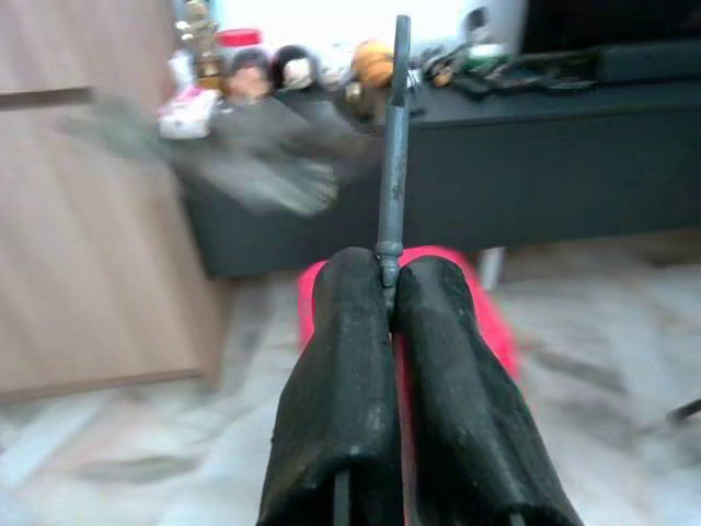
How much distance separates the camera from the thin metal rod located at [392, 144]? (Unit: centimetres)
10.0

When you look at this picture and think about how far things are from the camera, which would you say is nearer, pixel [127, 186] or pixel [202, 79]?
pixel [127, 186]

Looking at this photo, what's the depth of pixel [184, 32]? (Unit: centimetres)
101.8

